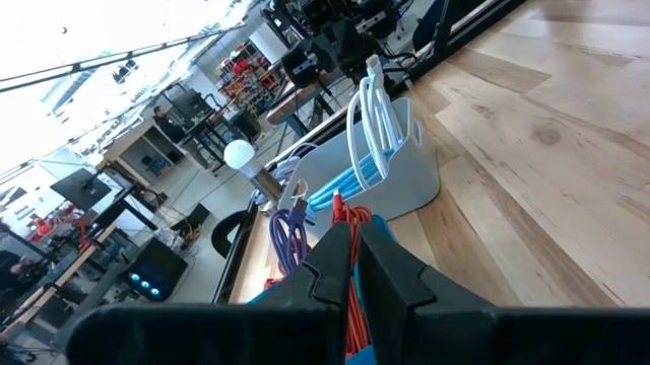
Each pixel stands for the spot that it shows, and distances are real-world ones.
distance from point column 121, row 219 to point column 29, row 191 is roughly 0.90 meters
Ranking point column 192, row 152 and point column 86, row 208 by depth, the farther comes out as point column 192, row 152.
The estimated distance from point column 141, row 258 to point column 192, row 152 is 2.19 meters.
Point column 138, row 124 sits 4.66 meters from the camera.
